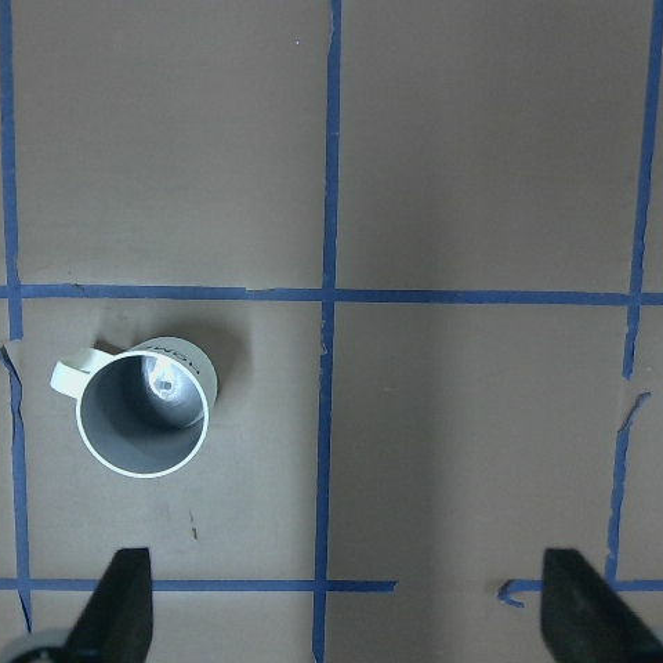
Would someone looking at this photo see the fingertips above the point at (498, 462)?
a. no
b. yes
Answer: a
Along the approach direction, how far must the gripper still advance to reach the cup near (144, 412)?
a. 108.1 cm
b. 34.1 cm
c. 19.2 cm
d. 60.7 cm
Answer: b
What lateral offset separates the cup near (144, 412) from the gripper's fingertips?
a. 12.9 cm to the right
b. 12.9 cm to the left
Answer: b
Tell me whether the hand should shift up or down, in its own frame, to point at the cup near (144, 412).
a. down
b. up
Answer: a
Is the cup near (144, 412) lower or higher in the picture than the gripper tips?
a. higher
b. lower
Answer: a
